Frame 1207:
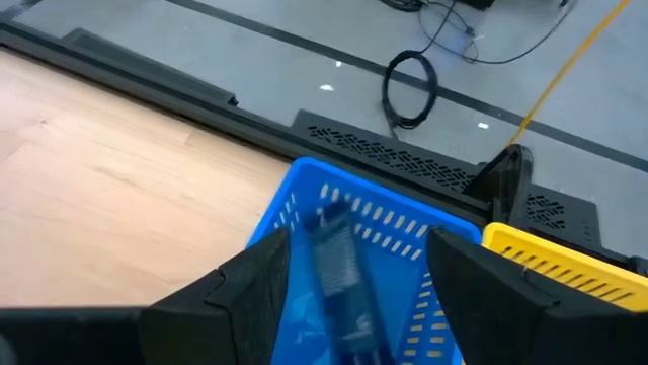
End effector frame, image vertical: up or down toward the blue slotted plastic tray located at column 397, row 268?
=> down
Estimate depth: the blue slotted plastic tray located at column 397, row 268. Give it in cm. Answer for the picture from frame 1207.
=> 21.0 cm
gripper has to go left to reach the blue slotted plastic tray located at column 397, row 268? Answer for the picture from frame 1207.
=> nope
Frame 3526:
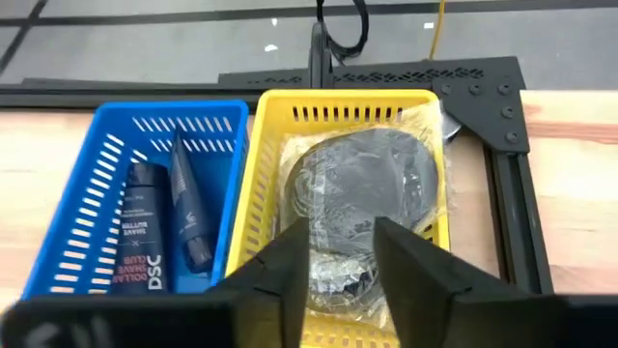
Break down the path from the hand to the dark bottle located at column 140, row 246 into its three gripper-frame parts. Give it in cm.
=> left 13.2 cm; down 6.8 cm; forward 9.1 cm
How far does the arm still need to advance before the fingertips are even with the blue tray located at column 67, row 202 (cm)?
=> 8.1 cm
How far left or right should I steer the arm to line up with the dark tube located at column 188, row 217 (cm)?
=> left 9.3 cm
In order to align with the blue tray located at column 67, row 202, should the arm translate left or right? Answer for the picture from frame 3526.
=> left
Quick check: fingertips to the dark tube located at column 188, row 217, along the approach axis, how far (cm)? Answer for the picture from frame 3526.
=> 8.9 cm
